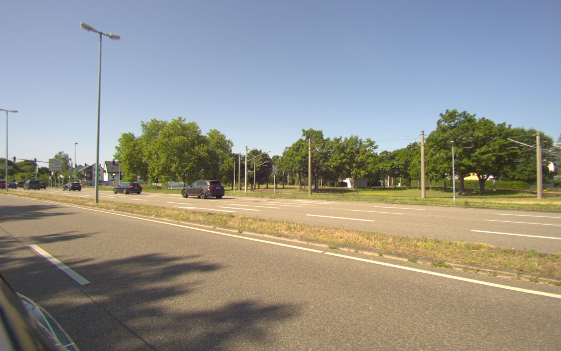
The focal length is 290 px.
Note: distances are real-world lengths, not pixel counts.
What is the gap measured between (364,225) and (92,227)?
880 centimetres

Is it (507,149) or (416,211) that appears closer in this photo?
(416,211)

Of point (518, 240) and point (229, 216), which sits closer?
point (518, 240)

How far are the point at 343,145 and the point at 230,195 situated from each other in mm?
19209

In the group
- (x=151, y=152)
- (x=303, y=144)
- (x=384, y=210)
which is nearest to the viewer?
(x=384, y=210)

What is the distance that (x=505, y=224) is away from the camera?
1013 centimetres

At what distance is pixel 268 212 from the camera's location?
14.1m

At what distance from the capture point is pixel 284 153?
56.5 meters

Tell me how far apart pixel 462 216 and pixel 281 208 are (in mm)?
8791

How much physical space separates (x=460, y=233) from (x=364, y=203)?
13.8m

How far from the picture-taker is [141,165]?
2636 inches

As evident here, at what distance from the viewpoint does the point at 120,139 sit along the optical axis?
70.5 m

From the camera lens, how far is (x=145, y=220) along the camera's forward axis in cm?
1077

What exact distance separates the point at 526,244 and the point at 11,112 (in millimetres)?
51075

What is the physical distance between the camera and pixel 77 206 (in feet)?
55.4

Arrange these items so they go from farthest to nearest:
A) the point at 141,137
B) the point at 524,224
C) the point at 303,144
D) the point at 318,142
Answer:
the point at 141,137, the point at 303,144, the point at 318,142, the point at 524,224

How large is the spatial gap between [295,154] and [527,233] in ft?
132

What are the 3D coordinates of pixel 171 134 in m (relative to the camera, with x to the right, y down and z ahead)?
(-21.43, -7.94, 59.51)

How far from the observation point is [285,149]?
187 feet

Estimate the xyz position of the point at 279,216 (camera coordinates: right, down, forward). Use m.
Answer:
(0.14, 1.70, 12.06)

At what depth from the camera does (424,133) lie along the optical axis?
30.5 m

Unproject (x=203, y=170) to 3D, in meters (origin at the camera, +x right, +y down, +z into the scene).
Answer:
(-14.89, -0.81, 59.88)

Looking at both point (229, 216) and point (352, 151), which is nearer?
point (229, 216)
